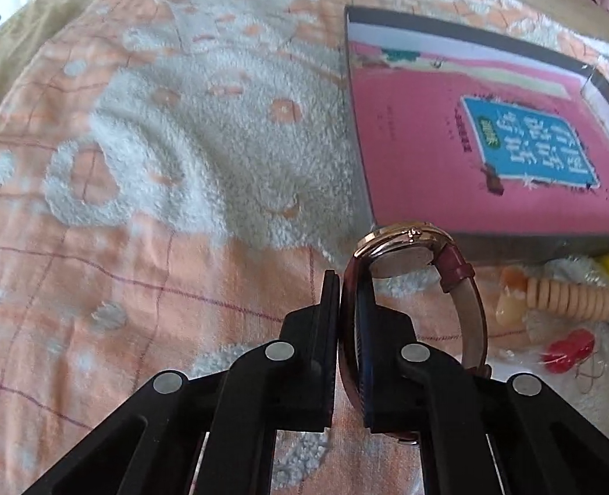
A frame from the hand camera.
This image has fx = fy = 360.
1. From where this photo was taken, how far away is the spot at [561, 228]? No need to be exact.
~8 inches
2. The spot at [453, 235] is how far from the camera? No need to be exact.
~6 inches
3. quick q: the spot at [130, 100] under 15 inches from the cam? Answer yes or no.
yes
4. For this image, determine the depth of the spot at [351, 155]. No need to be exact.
~9 inches
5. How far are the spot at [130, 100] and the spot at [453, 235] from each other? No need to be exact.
~9 inches
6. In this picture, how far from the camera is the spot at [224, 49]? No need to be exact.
~11 inches
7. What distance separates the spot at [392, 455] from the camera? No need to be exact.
~5 inches
